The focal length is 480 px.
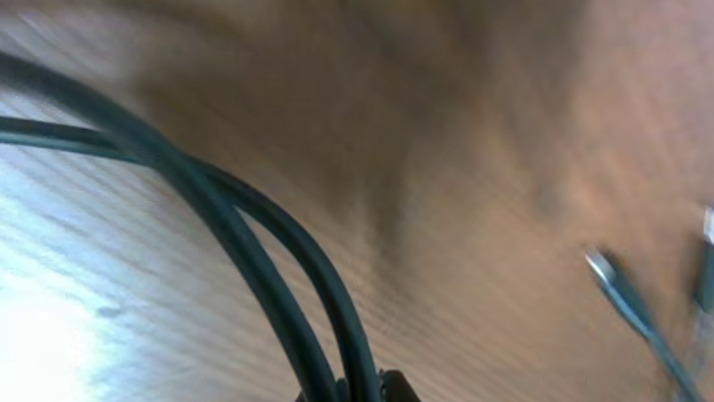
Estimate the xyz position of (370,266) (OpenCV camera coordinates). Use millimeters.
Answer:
(4, 20, 144)

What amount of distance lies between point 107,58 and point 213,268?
2.18 inches

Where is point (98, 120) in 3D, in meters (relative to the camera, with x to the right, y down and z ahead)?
(-0.054, -0.017, 0.100)

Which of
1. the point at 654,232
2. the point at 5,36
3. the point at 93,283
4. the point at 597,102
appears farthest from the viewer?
the point at 654,232

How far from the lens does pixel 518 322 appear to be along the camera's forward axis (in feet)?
0.58

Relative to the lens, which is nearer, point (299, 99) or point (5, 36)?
point (5, 36)

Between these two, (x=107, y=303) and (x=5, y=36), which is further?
(x=107, y=303)

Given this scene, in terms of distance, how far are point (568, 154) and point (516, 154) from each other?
22 mm

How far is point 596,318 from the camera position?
0.19 m

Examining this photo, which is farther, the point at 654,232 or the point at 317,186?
the point at 654,232

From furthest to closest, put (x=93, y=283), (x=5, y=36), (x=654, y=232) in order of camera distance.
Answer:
1. (x=654, y=232)
2. (x=93, y=283)
3. (x=5, y=36)

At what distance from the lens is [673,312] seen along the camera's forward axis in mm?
214

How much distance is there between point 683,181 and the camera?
0.612 ft

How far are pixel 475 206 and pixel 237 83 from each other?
0.08 m

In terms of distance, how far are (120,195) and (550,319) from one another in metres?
0.16

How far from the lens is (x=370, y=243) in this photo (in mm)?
141

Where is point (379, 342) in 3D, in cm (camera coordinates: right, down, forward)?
(0.7, 4.6, 15.5)

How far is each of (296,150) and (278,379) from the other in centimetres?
7.1

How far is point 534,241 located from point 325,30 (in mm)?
101

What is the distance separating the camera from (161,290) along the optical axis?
0.12 metres

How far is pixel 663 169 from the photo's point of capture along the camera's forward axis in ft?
0.59

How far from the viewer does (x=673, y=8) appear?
0.16m

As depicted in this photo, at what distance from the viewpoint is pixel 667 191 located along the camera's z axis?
0.608ft
